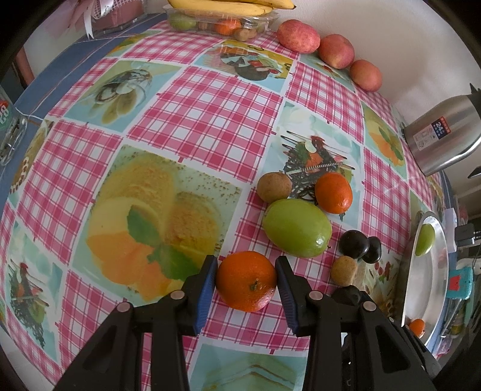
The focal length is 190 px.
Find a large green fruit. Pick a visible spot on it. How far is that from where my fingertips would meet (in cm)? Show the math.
Where the fingertips would meet: pixel (243, 259), depth ≈ 13.1 cm
Large green fruit: pixel (294, 224), depth ≈ 11.3 cm
Ahead = object depth - fingertip depth = 11.3 - 13.1 = -1.8 cm
Right of the fingertips ≈ 3.2 cm
Down from the fingertips ≈ -2.6 cm
Total distance = √(ahead² + right² + down²) = √((-1.8)² + 3.2² + (-2.6)²) = 4.5 cm
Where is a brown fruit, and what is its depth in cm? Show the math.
Location: (274, 186)
Opposite edges: (256, 192), (291, 181)
Size in the image = √((291 - 256)² + (192 - 181)²) = 37 px
Actual size ≈ 2.7 cm
Distance = focal length × actual size / size in the image = 190 × 2.7 / 37 = 13.9 cm
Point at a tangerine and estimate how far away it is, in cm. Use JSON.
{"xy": [246, 278], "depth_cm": 10.0}
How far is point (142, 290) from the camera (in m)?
0.110
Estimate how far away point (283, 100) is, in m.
0.181
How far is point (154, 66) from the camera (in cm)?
15.7
